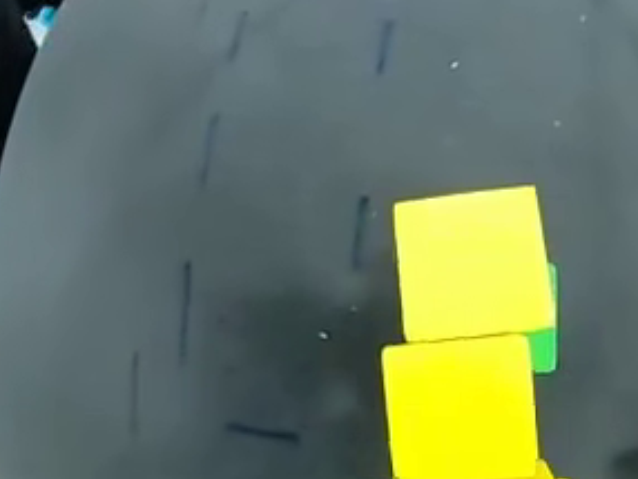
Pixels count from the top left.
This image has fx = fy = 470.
Of the two, the spot at x=108, y=188 and the spot at x=556, y=462, which one is farther back? Reply in plain English. The farther one is the spot at x=108, y=188.
Report the point-to-point distance between the spot at x=627, y=255 and the spot at x=297, y=241. Round it. Reply in plain English. It's about 14 centimeters.
camera to the spot at x=627, y=255 distance pls
Round it. Reply in plain English. Approximately 16 centimeters.
what depth is the spot at x=558, y=174 at
Round it. Reply in plain English. Estimated at 17 centimeters.
Find the depth of the spot at x=636, y=313. Round it. Reply in plain English. The spot at x=636, y=313 sits about 15 centimeters away.
Estimate depth: the spot at x=297, y=241. Round it. Reply in plain English. I'd say 20 centimeters.
Compute the norm of the vector from the spot at x=469, y=45 to the spot at x=556, y=462. Round it. Reply in plain English. About 19 centimeters, straight-line.
Depth of the spot at x=469, y=45 from the viewer? Round it. Reply in plain English. 20 centimeters, roughly.
